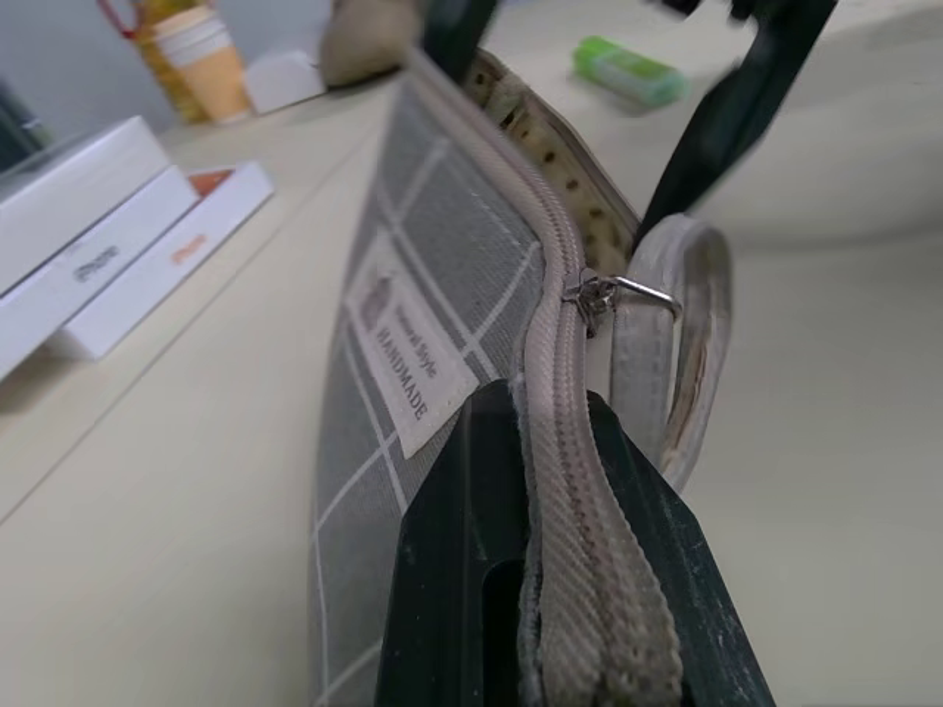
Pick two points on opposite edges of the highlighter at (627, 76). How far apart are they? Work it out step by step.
Physical size ≈ 2.5 cm
Edges: (620, 95), (637, 54)
Size in pixels = √((637 − 620)² + (95 − 54)²) = 44 px
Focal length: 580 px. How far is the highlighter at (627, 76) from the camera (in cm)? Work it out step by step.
Distance = focal length × physical size ÷ size in pixels = 580 × 2.5 ÷ 44 = 33.0 cm
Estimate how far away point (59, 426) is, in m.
0.278
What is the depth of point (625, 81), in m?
0.336
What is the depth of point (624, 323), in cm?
9.1
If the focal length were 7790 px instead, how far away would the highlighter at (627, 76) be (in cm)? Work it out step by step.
Distance = focal length × physical size ÷ size in pixels = 7790 × 2.5 ÷ 44 = 442.6 cm
